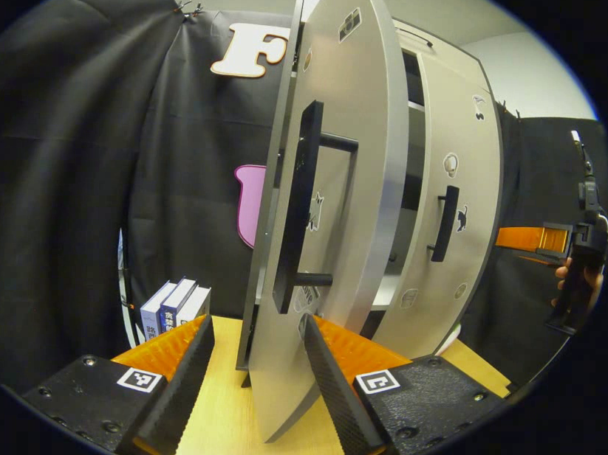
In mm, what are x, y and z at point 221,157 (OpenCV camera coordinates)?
(-228, -227, 613)

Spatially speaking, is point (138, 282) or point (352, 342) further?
point (138, 282)

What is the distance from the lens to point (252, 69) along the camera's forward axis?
1.799 feet

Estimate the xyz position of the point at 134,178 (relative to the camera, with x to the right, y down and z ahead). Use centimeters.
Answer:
(-45.6, -15.2, 50.7)

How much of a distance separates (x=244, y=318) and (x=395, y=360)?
360mm

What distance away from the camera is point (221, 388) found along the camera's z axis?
0.412m

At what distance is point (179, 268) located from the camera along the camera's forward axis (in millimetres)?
655

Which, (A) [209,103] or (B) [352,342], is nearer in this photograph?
(B) [352,342]

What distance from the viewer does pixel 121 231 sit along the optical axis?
20.26 inches

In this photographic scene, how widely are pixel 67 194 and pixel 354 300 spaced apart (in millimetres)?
514

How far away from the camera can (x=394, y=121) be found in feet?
0.341

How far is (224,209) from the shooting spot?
64.5 centimetres

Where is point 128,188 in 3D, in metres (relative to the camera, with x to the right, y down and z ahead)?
(-0.465, -0.117, 0.498)

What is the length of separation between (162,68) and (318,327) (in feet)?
2.740

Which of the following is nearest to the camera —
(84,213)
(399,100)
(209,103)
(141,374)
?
(141,374)

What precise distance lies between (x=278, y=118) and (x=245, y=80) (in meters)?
0.427

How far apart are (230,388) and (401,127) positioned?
2.054ft

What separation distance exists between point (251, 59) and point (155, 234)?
2.248 feet

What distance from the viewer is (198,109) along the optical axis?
0.568 meters

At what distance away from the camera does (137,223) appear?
53.7 centimetres

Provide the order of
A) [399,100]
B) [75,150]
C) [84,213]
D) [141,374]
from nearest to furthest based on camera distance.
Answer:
[141,374]
[399,100]
[75,150]
[84,213]

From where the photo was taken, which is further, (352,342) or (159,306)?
(159,306)

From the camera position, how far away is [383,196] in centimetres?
11.1
